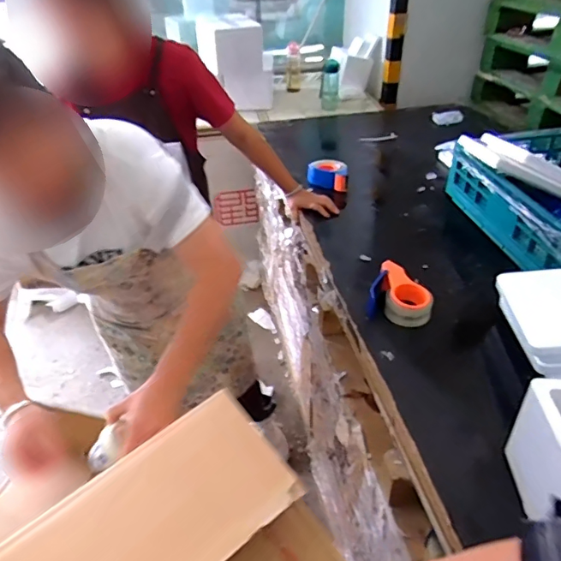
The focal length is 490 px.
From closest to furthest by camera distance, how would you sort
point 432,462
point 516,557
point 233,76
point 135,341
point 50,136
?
1. point 516,557
2. point 50,136
3. point 432,462
4. point 135,341
5. point 233,76

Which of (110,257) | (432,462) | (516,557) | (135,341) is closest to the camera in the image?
(516,557)

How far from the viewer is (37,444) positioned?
811mm

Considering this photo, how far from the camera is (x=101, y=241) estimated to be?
2.835 ft

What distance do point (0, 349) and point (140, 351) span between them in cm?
36.6

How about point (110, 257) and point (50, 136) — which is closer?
point (50, 136)

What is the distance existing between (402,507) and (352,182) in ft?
5.094

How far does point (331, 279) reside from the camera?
116.5cm

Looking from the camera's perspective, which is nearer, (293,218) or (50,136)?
(50,136)

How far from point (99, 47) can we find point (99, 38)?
1.9 centimetres

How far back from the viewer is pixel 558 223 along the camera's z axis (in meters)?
1.035

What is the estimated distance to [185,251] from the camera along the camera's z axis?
0.884m

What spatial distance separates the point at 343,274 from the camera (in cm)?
121.8

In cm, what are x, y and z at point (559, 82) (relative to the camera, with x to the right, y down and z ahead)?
(103.9, -73.7, 181.1)

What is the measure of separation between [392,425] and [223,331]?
1.785 ft

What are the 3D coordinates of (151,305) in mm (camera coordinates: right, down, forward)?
(-282, 54, 1057)

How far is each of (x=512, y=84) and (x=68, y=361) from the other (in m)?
2.208

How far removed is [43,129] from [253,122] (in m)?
1.496

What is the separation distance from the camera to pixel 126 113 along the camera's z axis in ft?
4.004

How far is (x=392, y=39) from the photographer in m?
2.137

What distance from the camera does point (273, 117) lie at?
2084 millimetres

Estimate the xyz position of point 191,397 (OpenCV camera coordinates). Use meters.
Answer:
(-0.248, 0.326, 1.355)

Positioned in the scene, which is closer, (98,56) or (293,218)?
(98,56)
